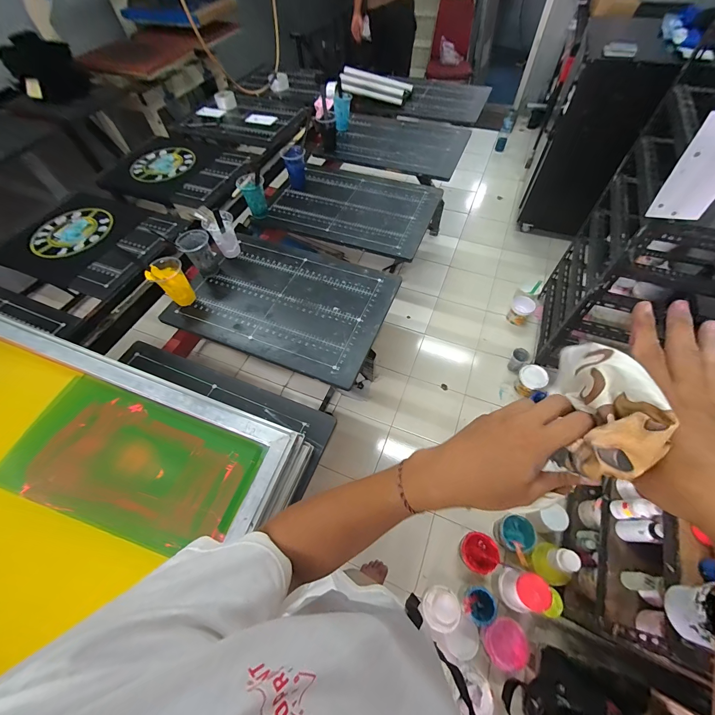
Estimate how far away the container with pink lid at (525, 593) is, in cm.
101.1
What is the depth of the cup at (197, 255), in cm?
92.4
